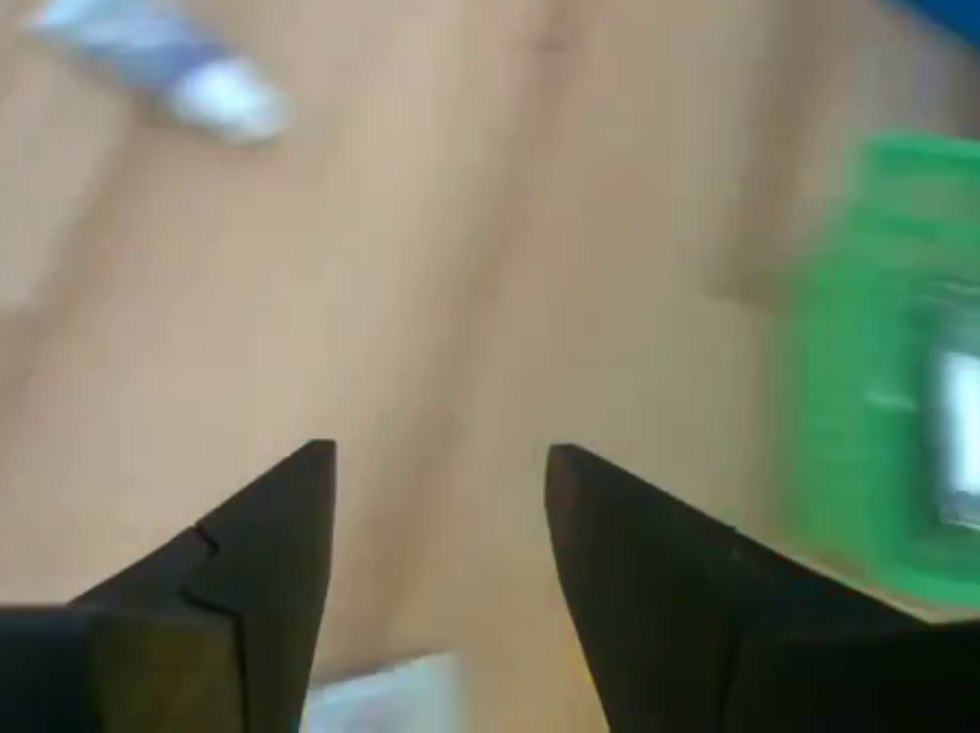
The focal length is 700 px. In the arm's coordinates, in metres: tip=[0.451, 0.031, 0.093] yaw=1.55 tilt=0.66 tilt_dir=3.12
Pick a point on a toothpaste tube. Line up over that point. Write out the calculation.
Toothpaste tube: at (102, 16)
Where the gripper would land: (422, 511)
Offset right in the picture ≈ -0.108 m
Offset up in the picture ≈ 0.166 m
Picture right, in the arm's axes = (cos(yaw), sin(yaw)) = (cos(1.55), sin(1.55)) = (0.021, 1.000)
Picture up, in the arm's axes = (-sin(yaw), cos(yaw)) = (-1.000, 0.021)
Move = offset right × picture right + offset up × picture up = -0.108 × (0.021, 1.000) + 0.166 × (-1.000, 0.021) = (-0.168, -0.105) m
Goal = tip + move = (0.451, 0.031) + (-0.168, -0.105) = (0.283, -0.074) m
Length of the move = √((-0.168)² + (-0.105)²) = 0.198 m
Lined up to begin with (within 0.02 m)? 0.198 ≥ 0.02, so no
